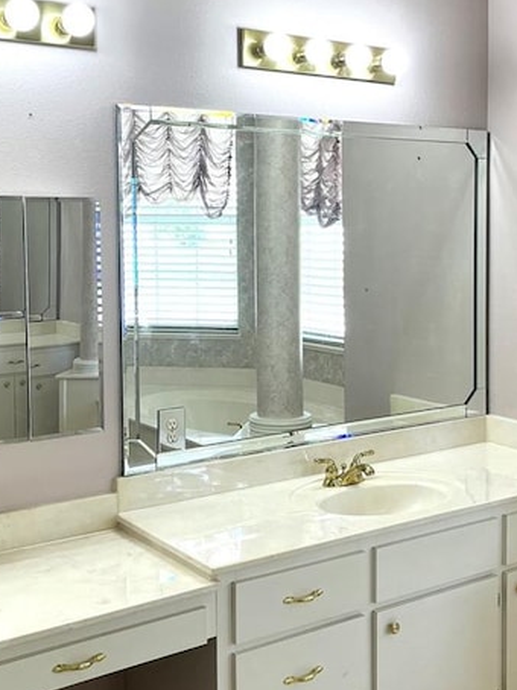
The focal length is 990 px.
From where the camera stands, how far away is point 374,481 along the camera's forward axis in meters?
2.96

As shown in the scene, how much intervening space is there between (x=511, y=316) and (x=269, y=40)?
1.25 m

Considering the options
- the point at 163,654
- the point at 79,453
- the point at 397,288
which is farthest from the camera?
the point at 397,288

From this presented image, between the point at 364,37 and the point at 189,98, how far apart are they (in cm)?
67

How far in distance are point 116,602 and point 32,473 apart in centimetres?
51

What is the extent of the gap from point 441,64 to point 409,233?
58 centimetres

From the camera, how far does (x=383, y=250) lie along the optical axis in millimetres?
3147

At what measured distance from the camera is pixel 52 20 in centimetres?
244

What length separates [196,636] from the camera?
2.25 meters

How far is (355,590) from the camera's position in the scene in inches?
98.1

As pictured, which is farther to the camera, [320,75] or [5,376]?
[320,75]

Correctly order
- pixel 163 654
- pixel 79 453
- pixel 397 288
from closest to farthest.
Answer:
pixel 163 654
pixel 79 453
pixel 397 288

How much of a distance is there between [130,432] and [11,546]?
0.41 m

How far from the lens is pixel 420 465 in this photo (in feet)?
10.3

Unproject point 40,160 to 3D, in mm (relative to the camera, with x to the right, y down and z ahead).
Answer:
(-543, -462, 2478)

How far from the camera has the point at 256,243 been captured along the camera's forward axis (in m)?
2.86

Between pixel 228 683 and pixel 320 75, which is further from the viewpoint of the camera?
pixel 320 75

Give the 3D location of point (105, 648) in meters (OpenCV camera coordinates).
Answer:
(-0.32, 0.63, 2.15)

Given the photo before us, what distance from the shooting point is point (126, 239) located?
262 cm

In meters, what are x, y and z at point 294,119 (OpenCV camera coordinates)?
(0.11, -0.67, 2.88)

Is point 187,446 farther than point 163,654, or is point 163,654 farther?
point 187,446

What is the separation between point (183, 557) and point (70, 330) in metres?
0.64

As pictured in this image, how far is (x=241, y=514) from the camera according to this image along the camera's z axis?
266 centimetres
